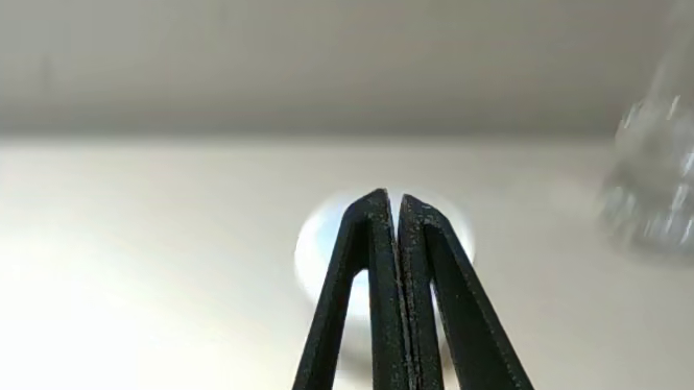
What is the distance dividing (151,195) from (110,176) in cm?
3.7

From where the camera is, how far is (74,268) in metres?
0.373

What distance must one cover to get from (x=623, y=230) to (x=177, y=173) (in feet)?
0.888

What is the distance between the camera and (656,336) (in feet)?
1.083

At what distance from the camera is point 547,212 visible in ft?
1.316

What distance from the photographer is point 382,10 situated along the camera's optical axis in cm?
43.0

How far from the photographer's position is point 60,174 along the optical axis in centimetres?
43.8

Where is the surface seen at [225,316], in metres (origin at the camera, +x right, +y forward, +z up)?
(-0.062, 0.343, -0.062)

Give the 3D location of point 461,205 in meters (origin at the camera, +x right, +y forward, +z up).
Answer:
(0.068, 0.408, -0.007)

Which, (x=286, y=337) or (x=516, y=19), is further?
(x=516, y=19)

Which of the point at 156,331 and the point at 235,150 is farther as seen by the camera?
the point at 235,150

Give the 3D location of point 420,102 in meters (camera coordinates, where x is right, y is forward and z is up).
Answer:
(0.049, 0.467, 0.062)

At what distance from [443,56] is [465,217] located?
4.43 inches

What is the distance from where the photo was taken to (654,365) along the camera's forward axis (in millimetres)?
316

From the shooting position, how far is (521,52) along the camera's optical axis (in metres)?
0.441

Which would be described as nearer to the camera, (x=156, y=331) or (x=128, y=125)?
(x=156, y=331)

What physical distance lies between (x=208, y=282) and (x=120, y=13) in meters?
0.194

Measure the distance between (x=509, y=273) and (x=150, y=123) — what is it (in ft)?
0.905

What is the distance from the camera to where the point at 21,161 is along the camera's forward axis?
0.451m

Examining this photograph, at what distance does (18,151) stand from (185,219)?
0.148 meters

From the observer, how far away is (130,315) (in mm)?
345
